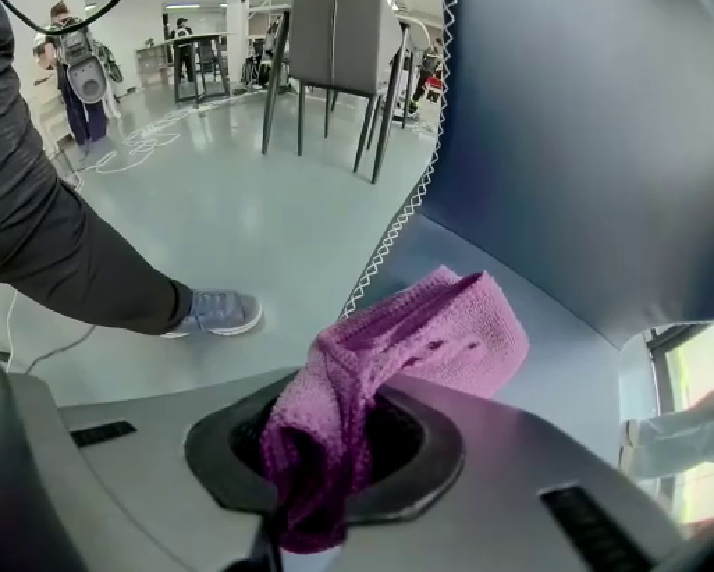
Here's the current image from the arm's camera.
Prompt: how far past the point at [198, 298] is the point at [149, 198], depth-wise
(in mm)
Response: 221

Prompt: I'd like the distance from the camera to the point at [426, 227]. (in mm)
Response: 194

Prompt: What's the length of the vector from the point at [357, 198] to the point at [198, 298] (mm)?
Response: 753

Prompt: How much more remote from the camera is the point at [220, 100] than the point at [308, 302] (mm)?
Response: 847

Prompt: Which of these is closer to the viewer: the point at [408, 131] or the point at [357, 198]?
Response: point at [357, 198]

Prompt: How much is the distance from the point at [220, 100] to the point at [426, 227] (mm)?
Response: 2770

